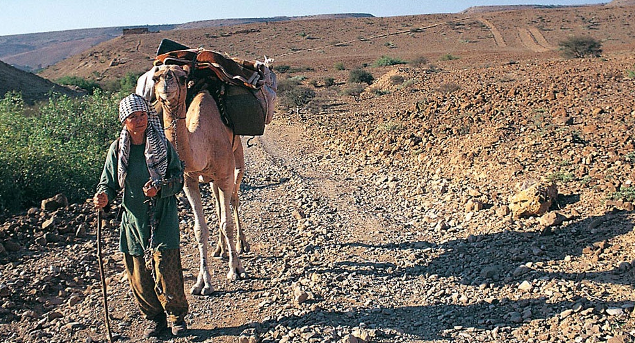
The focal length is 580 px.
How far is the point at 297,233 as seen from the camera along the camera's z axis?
7127 mm

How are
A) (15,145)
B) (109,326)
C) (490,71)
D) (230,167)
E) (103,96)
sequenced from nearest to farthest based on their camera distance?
(109,326) → (230,167) → (15,145) → (103,96) → (490,71)

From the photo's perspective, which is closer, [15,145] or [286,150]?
[15,145]

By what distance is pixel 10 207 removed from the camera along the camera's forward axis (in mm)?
7804

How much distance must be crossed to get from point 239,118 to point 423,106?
796 centimetres

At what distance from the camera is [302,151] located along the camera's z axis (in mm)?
11998

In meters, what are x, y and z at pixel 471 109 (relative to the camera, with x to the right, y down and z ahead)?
(3.16, -1.27, 11.90)

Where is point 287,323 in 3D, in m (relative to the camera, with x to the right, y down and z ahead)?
(-0.25, 1.27, 4.88)

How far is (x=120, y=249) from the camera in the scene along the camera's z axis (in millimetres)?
4562

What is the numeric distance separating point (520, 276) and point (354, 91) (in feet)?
48.0

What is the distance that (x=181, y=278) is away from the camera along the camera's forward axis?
4.76 m

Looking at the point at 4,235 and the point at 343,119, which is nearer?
the point at 4,235

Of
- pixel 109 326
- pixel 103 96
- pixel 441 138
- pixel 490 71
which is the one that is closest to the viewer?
pixel 109 326

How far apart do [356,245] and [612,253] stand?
261 centimetres

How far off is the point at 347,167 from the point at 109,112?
16.9 ft

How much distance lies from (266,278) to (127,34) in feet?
227

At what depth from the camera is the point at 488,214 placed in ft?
23.1

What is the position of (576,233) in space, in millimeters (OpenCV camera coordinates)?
(2675, 645, 5975)

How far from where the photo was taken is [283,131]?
14.6 meters

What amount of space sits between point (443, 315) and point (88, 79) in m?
43.5

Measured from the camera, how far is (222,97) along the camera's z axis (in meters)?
6.49

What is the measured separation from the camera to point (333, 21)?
7221 cm

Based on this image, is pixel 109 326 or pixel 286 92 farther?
pixel 286 92
